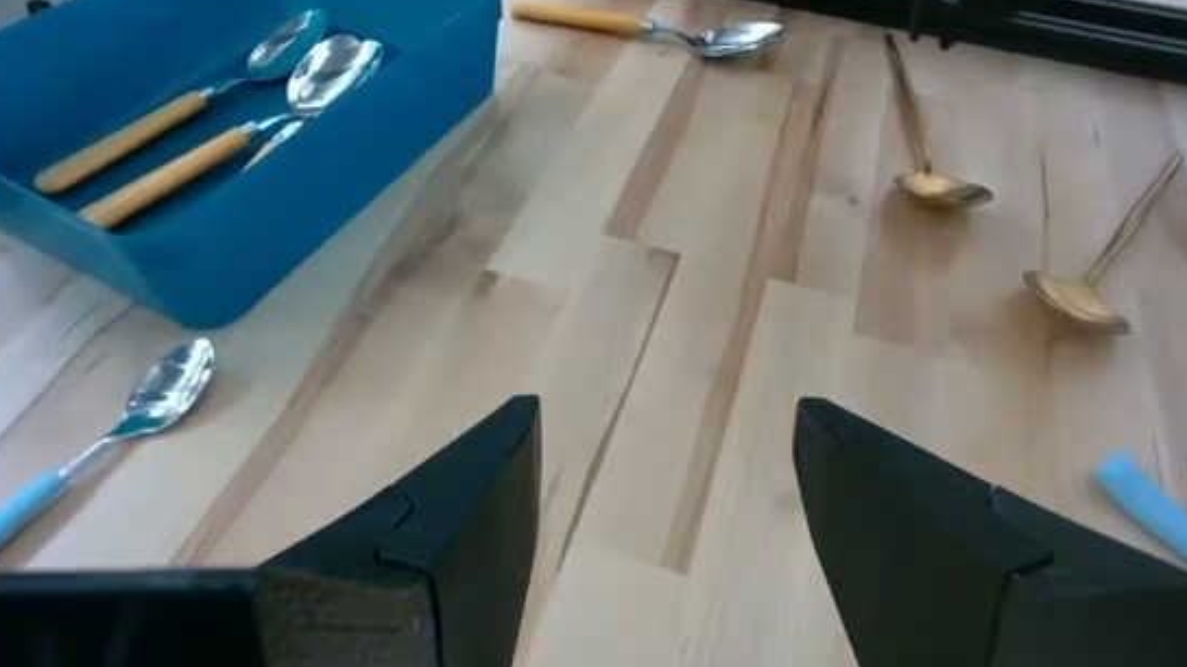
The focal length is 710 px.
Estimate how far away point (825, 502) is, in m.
0.093
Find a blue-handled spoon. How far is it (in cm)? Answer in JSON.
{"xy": [166, 393], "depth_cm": 28.3}
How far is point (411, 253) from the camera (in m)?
0.350
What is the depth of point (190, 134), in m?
0.403
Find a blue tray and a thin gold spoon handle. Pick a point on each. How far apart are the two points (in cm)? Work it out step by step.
Blue tray: at (36, 90), depth ≈ 36.4 cm
Thin gold spoon handle: at (1150, 197), depth ≈ 39.9 cm
Gap in the image plane ≈ 61.0 cm
Depth gap = 39.9 - 36.4 = 3.5 cm
Total distance = sqrt(gap in the image plane^2 + depth gap^2) = sqrt(61.0^2 + 3.5^2) = 61.1 cm
